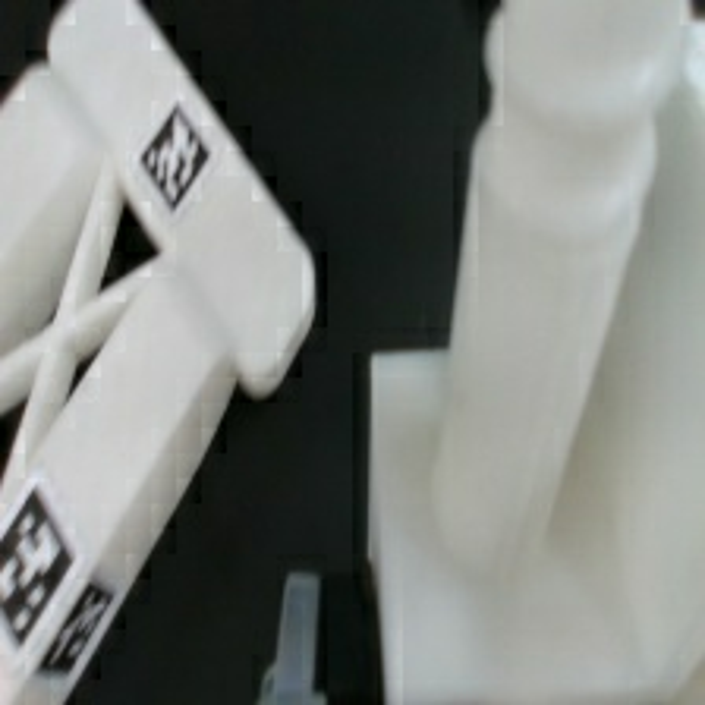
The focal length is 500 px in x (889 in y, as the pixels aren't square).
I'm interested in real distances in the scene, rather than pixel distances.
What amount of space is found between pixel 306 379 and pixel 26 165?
111mm

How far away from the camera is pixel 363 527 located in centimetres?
18.6

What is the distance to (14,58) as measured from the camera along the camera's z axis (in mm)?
225

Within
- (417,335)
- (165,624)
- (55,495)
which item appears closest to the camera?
(55,495)

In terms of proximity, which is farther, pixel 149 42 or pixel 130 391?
pixel 149 42

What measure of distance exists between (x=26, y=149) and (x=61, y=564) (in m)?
0.09

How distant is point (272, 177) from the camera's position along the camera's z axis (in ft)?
0.71

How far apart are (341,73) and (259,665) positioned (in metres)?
0.15

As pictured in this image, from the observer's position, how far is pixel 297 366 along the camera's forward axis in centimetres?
19.9

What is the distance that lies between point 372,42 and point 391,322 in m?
0.08

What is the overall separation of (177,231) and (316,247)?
0.06 metres

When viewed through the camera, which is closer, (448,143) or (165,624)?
(165,624)

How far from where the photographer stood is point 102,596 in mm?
163

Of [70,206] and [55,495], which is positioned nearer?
[55,495]

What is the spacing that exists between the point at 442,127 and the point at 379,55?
36mm

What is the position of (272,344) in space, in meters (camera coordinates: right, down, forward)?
(-0.031, 0.000, 0.180)

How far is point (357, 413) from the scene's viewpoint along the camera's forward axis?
7.71 inches

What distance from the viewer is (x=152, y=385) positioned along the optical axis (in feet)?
0.54

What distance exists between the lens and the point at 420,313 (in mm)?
206

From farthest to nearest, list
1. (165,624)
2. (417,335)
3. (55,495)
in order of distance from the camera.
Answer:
(417,335) > (165,624) > (55,495)

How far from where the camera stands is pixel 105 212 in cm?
19.0

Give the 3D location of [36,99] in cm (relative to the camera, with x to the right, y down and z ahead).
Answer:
(-12.2, -5.3, 18.9)

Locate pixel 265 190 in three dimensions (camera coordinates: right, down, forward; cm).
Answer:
(-3.6, -3.4, 19.4)
